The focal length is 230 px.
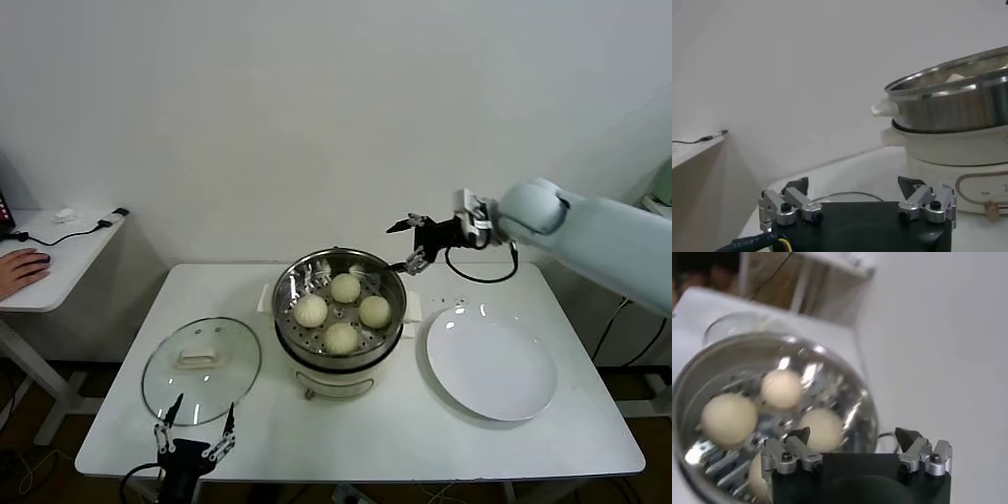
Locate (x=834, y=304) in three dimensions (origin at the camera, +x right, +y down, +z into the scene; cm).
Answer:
(-3.1, -41.4, 129.6)

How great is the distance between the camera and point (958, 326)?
462mm

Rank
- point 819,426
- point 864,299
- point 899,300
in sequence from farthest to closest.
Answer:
point 864,299 → point 899,300 → point 819,426

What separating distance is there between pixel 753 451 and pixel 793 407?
107 mm

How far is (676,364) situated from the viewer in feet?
1.836

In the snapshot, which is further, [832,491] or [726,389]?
[726,389]

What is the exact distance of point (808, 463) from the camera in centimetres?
14.5

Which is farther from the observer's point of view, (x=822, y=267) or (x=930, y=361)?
(x=822, y=267)

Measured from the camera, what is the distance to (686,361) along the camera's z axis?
57.5cm

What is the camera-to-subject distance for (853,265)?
34.33 inches

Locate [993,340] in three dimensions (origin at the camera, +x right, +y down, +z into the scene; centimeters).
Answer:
(26.6, -6.5, 38.7)

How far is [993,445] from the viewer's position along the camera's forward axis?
355 millimetres

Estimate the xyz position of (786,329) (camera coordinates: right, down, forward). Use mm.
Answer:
(-188, -170, 805)

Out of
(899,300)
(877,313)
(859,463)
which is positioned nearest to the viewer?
(859,463)

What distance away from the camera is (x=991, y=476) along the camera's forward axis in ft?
1.147

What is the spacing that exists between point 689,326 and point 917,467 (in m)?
0.725

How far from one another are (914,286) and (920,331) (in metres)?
0.149

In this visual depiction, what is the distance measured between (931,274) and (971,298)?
16.8cm

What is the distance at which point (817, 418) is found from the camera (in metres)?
0.380

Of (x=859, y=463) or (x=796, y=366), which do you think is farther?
(x=796, y=366)

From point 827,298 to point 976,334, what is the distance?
1.161 meters

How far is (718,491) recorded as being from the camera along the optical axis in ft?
0.787

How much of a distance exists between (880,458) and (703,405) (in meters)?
0.315
